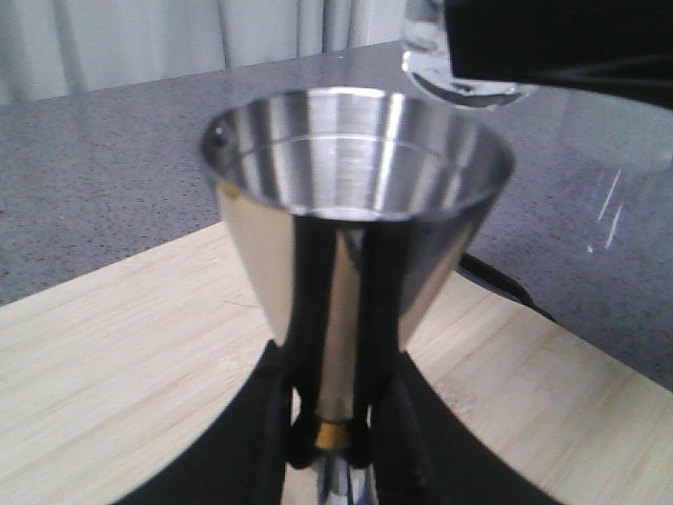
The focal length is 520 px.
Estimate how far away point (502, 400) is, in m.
0.241
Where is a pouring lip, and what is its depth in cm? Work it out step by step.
Pixel: (216, 149)
Opposite edges: (202, 154), (512, 154)
Apparent size = 512 − 202 = 310 px
Physical size ≈ 4.9 cm
Depth = focal length × physical size ÷ apparent size = 520 × 4.9 ÷ 310 = 8.2 cm
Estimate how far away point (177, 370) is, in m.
0.241
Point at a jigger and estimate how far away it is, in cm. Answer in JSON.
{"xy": [355, 194], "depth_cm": 10.5}
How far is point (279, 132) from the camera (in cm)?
9.9
